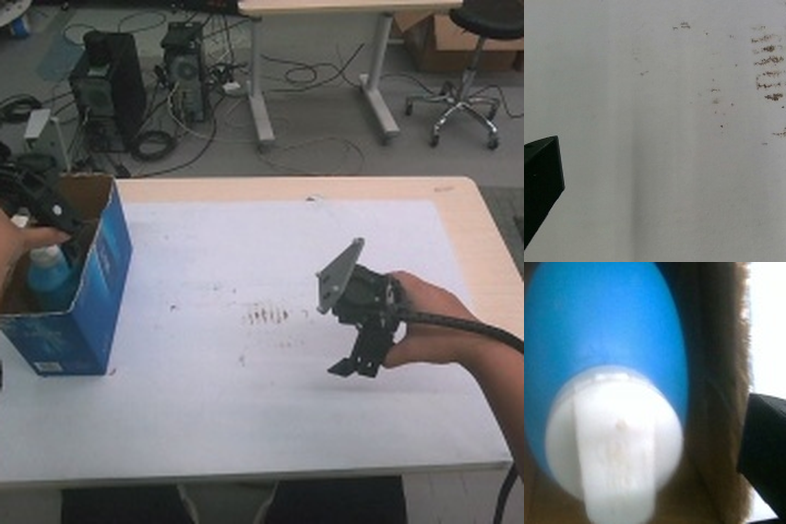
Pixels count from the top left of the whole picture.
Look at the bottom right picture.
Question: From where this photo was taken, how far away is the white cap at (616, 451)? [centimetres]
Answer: 7 centimetres.

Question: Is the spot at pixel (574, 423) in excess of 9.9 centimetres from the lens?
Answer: No.

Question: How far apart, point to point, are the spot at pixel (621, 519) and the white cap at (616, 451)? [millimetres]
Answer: 13 millimetres.

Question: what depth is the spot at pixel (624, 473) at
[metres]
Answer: 0.07 metres.

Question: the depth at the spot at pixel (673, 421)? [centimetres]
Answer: 7 centimetres.

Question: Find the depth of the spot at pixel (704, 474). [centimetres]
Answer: 16 centimetres.

